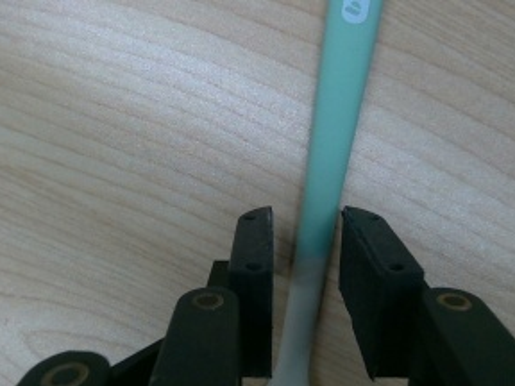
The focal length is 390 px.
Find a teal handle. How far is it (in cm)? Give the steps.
Pixel: (353, 20)
Opposite edges: (314, 125), (354, 132)
Span in pixels = √((354 - 314)² + (132 - 125)²) = 41 px
True span ≈ 1.2 cm
Distance = focal length · true span / span in pixels = 390 · 1.2 / 41 = 11.4 cm
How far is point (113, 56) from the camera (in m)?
0.115
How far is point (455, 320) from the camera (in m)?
0.064
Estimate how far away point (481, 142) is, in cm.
11.3
